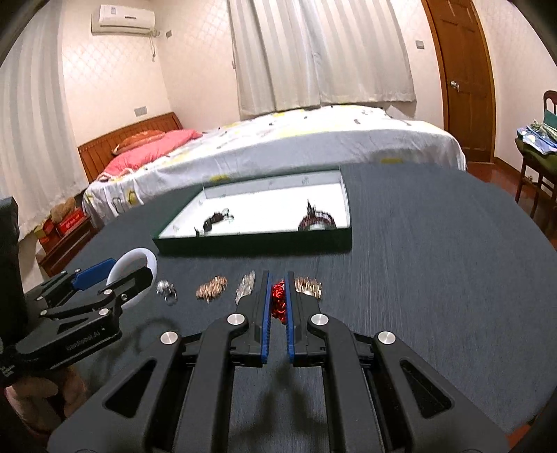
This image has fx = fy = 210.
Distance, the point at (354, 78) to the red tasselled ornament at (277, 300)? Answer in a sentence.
I'd say 201.6 cm.
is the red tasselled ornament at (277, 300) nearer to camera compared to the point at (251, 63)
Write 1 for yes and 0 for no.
1
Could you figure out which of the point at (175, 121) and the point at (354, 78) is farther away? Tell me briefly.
Looks like the point at (175, 121).
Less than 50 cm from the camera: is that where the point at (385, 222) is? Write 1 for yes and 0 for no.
1
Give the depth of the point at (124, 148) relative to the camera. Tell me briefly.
Close to 126.5 cm.
